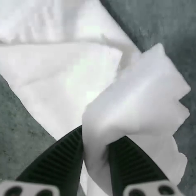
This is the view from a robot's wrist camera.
Give me the depth of point (181, 43). Answer in centimeters. Roughly is fine. Just the number.

16

Length of the straight line joining point (167, 11) and point (9, 157)? Answer in centimeters. Roughly is fine. Just the number.

21

How far does point (9, 157) lie from the point of view of this shot? Answer in centimeters. Roughly is fine. Just the number.

21

Depth difference? point (167, 11) vs. point (60, 142). Answer in centimeters. Roughly is fine. Just the number.

5

Compare the depth of point (32, 122) and point (16, 26). Which is farther?

point (32, 122)

How far away from the viewer does point (20, 145) sit? Answer in centimeters. Roughly is fine. Just the number.

20

Please give distance of point (60, 142) from point (32, 122). Answer in centimeters. Roughly is fine. Just the number.

10

